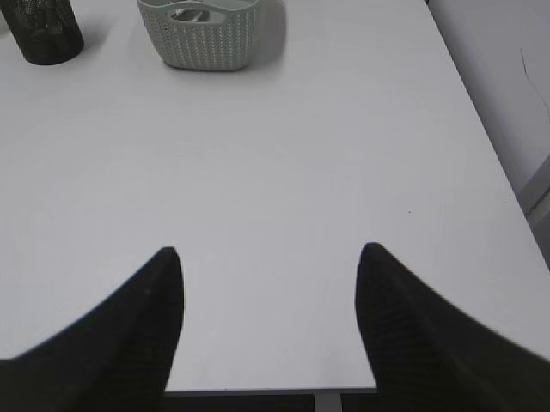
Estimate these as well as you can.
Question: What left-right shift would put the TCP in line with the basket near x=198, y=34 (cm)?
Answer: left by 7.6

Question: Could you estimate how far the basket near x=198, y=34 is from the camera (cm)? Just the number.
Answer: 47.8

